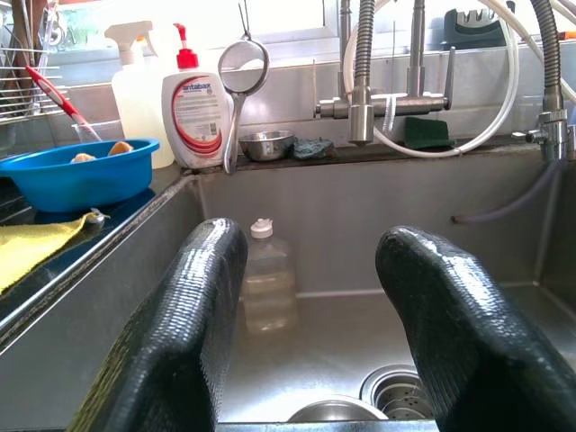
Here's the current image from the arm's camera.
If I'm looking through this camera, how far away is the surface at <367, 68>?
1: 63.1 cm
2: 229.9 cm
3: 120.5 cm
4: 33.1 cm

4

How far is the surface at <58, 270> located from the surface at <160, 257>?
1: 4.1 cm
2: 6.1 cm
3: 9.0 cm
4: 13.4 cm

4

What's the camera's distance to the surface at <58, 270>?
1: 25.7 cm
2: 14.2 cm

1

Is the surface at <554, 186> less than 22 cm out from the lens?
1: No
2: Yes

1

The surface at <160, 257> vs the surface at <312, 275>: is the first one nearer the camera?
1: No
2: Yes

2

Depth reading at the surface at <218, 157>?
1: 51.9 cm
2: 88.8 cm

1

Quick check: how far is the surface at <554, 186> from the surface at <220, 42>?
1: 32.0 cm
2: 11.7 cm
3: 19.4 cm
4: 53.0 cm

4

